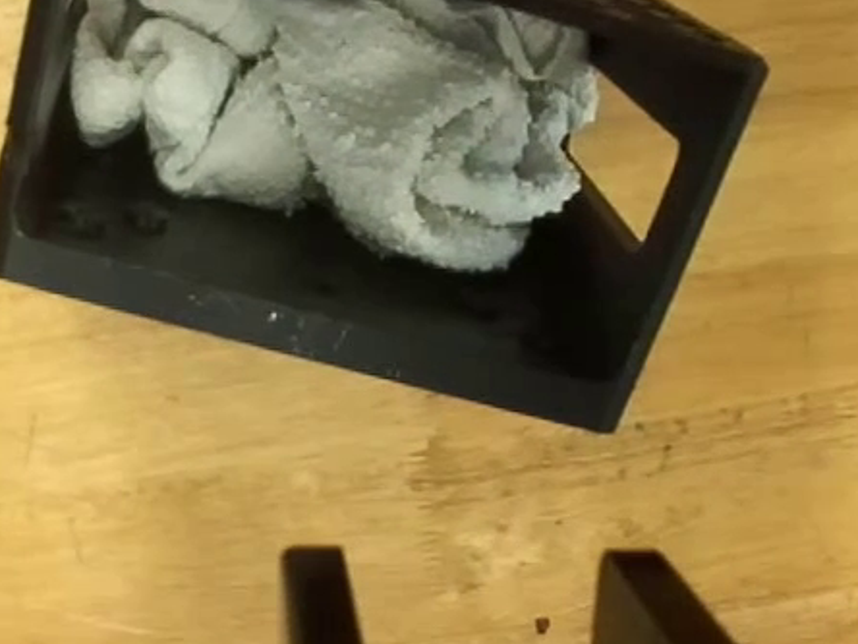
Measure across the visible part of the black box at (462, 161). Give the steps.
Physical span: about 13.4 cm
Edges: (23, 43), (701, 226)
Apparent span = sqrt((701 - 23)^2 + (226 - 43)^2) = 702 px
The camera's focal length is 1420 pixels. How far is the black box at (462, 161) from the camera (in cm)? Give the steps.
Distance = focal length * physical span / apparent span = 1420 * 13.4 / 702 = 27.1 cm
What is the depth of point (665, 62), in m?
0.30
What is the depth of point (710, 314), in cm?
42.3
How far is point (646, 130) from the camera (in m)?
0.40
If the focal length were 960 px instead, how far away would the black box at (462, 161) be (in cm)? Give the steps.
Distance = focal length * physical span / apparent span = 960 * 13.4 / 702 = 18.3 cm
